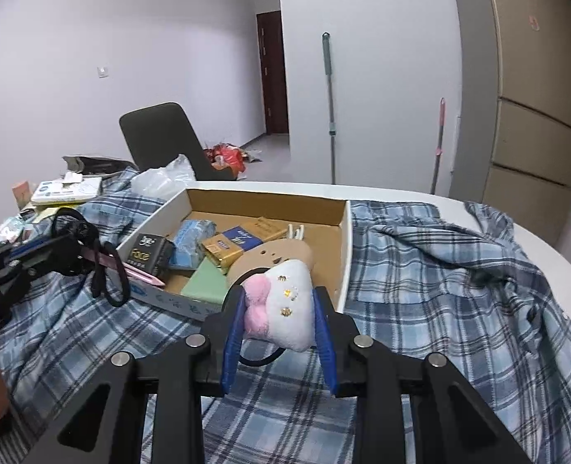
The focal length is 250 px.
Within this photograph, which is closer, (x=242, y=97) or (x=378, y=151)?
(x=378, y=151)

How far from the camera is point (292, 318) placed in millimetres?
103

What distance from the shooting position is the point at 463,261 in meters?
0.224

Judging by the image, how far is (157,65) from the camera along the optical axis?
1.624 meters

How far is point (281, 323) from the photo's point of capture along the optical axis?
0.337ft

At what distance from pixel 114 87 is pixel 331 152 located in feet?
5.298

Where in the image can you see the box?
(345, 241)

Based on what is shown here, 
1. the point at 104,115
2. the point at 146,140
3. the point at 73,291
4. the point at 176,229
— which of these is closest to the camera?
the point at 73,291

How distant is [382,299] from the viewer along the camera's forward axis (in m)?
0.226

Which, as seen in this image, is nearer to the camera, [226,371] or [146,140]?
[226,371]

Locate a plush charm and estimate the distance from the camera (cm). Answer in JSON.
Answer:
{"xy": [284, 310], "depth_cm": 10.5}

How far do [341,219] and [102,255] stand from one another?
267 millimetres

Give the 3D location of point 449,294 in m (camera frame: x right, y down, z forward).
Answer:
(0.162, 0.062, 0.206)

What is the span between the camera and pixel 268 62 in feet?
11.023

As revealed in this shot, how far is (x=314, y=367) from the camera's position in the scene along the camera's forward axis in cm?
17.3

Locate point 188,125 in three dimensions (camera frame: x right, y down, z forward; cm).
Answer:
(-38.2, -42.2, 88.7)

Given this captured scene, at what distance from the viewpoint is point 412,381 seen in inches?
2.44

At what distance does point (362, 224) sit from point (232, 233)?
0.173 metres

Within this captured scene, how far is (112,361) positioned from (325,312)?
8.2cm
